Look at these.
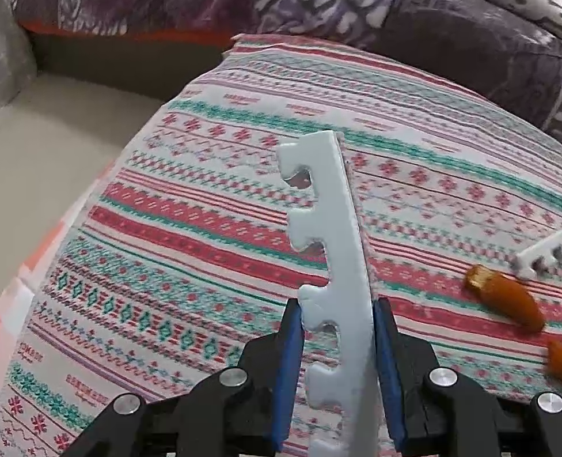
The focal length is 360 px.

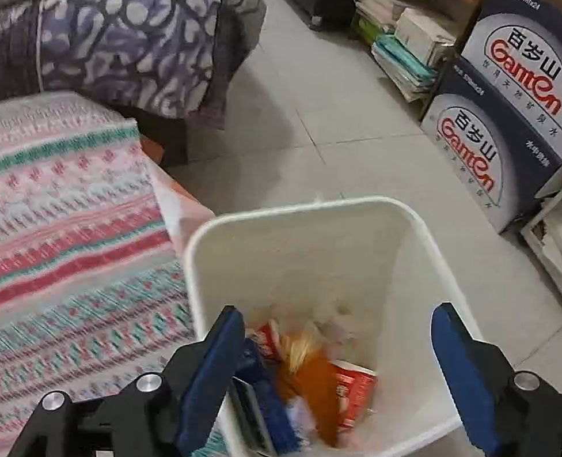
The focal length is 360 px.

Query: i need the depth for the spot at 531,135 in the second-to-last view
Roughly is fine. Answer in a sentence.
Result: The photo places the spot at 531,135 in the second-to-last view at a depth of 349 mm.
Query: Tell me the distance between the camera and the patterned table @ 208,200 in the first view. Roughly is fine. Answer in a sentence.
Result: The patterned table @ 208,200 in the first view appears at a camera distance of 298 mm.
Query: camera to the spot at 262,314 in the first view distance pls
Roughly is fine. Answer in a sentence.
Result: From where the picture was taken, the spot at 262,314 in the first view is about 245 mm away.
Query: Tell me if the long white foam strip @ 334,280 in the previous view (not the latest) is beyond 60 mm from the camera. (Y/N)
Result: Y.
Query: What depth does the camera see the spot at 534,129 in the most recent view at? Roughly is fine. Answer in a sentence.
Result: In camera coordinates, the spot at 534,129 in the most recent view has a depth of 549 mm.
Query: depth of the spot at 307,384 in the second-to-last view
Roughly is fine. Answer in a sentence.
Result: Measured from the camera, the spot at 307,384 in the second-to-last view is 109 mm away.
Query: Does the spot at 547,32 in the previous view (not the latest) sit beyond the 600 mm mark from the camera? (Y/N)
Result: N.
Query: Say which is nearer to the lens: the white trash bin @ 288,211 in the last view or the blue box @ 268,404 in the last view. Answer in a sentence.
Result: Weighing the white trash bin @ 288,211 in the last view against the blue box @ 268,404 in the last view for camera distance, the nearer is the white trash bin.
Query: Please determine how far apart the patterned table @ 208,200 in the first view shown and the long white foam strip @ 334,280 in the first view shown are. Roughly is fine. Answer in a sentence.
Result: Between the patterned table @ 208,200 in the first view shown and the long white foam strip @ 334,280 in the first view shown, the distance is 205 mm.
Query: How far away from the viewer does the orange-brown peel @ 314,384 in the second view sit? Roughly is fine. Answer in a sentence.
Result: Along the camera's viewing axis, the orange-brown peel @ 314,384 in the second view is 414 mm out.
